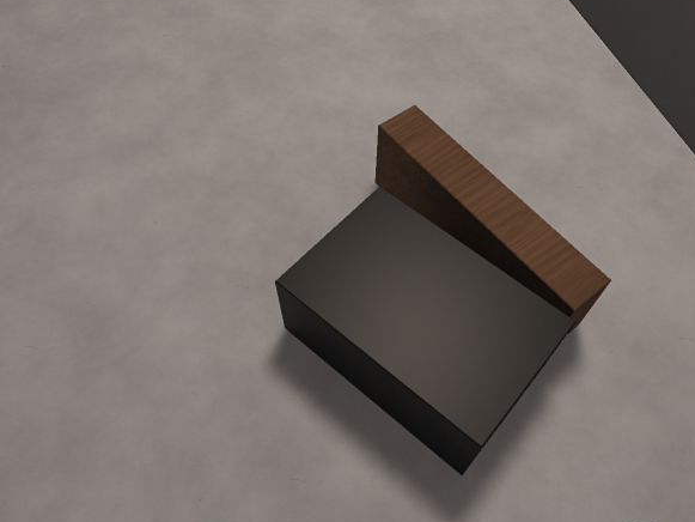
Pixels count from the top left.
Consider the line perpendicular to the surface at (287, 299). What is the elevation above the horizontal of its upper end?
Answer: 1°
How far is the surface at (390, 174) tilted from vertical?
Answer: 0°
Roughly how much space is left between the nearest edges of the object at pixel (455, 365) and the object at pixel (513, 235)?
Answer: 0.7 cm
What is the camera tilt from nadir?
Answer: 32°
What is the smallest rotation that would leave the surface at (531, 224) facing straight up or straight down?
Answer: 0°
